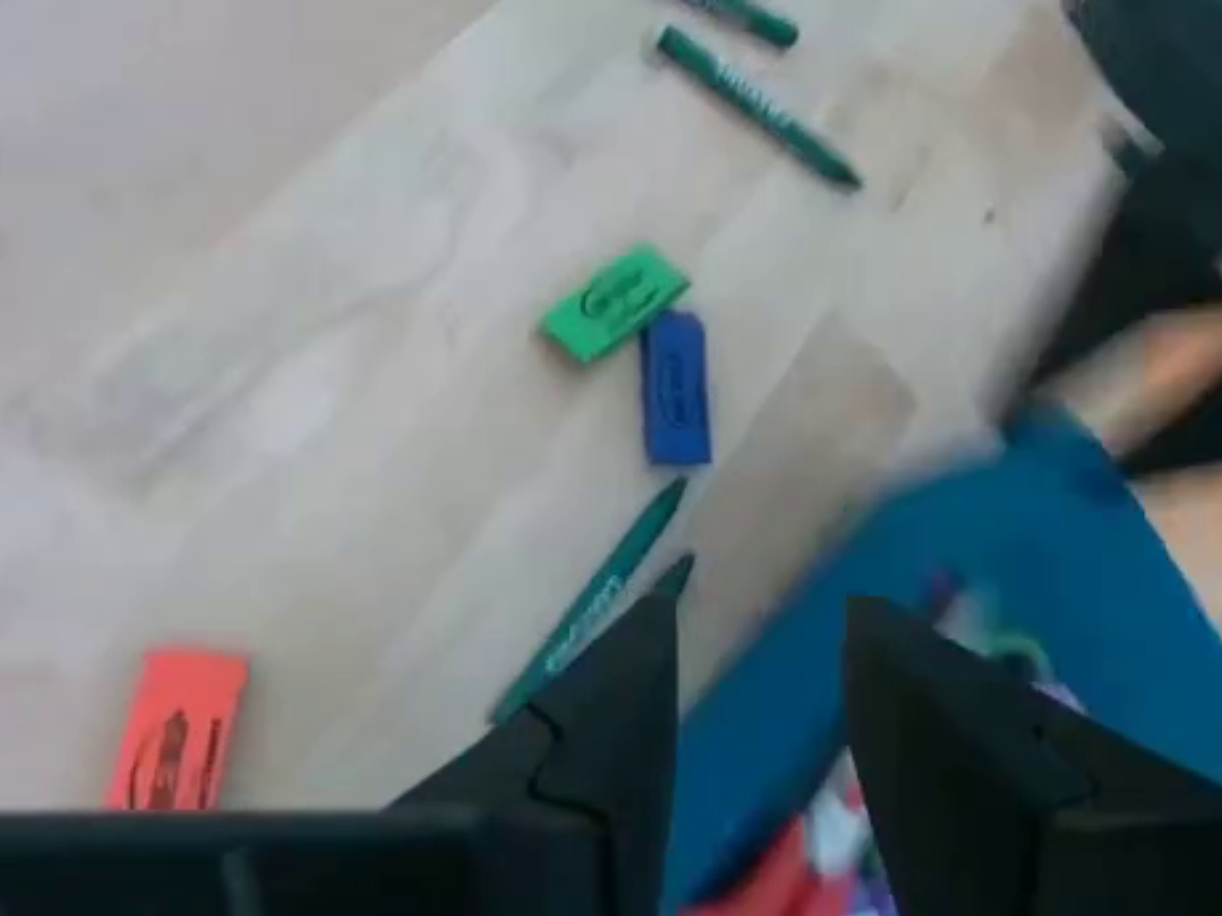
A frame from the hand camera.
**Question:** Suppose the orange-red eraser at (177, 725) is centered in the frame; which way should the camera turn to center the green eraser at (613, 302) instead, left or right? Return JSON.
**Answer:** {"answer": "right"}

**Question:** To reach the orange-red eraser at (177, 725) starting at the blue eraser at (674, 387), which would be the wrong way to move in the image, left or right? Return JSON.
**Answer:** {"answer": "right"}

